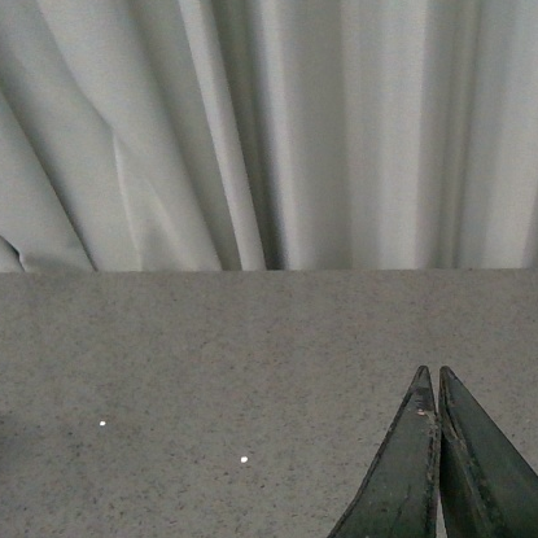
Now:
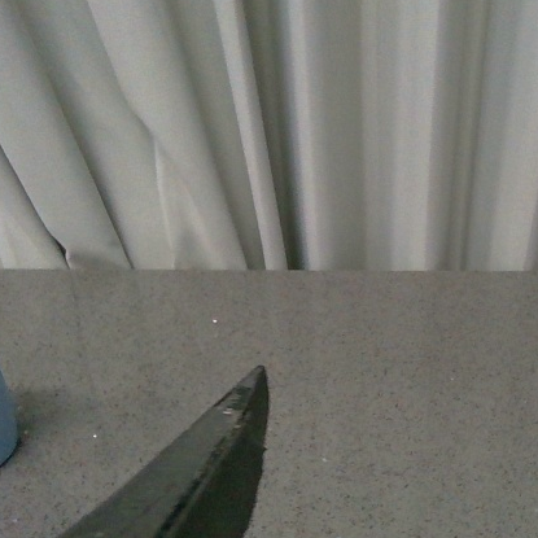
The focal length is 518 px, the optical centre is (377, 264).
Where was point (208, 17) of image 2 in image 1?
out of view
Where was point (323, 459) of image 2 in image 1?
[303, 495]
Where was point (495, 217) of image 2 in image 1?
[491, 210]
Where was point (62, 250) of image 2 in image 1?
[15, 253]
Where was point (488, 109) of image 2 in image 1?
[482, 93]
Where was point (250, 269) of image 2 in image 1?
[225, 269]
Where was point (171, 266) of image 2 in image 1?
[138, 268]
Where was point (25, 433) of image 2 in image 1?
out of view
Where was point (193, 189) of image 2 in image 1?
[158, 185]
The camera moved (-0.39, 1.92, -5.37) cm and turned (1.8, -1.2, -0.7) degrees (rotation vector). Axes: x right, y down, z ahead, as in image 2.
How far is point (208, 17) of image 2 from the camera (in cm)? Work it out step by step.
Match in image 1: out of view, so can't triangulate
Estimated depth ≈ 54.7 cm
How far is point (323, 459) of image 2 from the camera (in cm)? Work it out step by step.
Match in image 1: (303, 495)
Lens distortion: small
With the camera's turn undone = (303, 495) rotated by (-1.8, 1.2, 0.7) degrees = (310, 513)
Parallax in y = 513 - 459 = 54 px
Pixels from centre = 513 - 264 = 249 px
Depth = (focal length * move down - pixels from centre * move ahead) / parallax = (518 * 1.92 - 249 * (-5.37)) / 54 = (994.56 - (-1337.13)) / 54 = 2331.69 / 54 = 43.2 cm
